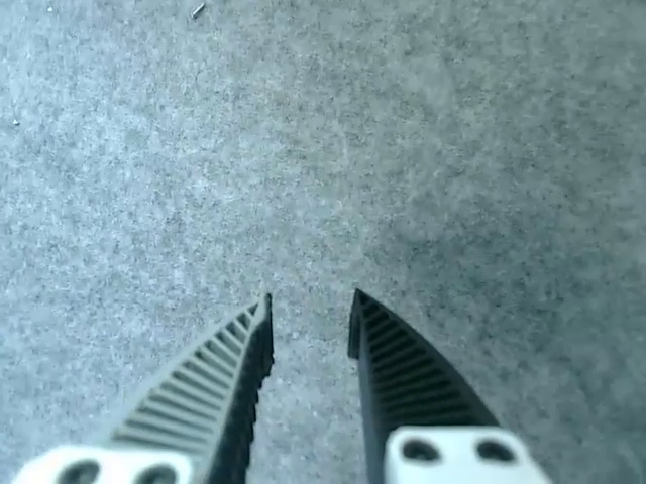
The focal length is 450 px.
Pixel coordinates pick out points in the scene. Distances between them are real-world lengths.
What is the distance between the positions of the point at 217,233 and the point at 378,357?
12.7 centimetres

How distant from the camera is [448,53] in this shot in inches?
8.05

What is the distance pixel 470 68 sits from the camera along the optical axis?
203 millimetres

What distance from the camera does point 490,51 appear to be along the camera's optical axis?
0.665ft

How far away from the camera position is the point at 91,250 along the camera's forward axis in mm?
219

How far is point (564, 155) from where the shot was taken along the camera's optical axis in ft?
0.64

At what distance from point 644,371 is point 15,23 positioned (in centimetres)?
33.9

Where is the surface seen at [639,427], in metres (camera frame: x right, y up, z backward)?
(0.128, -0.074, -0.184)

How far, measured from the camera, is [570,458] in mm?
185

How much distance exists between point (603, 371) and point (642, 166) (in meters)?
0.09

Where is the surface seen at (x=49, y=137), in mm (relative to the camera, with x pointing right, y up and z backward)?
(-135, 53, -227)

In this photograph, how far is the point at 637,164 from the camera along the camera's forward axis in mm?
192

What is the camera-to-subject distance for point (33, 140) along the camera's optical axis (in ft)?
0.75

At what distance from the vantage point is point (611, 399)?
0.18 meters

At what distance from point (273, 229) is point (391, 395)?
0.13 m

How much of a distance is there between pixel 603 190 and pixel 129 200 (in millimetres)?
212

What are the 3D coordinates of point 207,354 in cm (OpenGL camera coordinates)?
(-2.6, -2.4, -10.1)

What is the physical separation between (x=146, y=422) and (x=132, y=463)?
1.3 centimetres
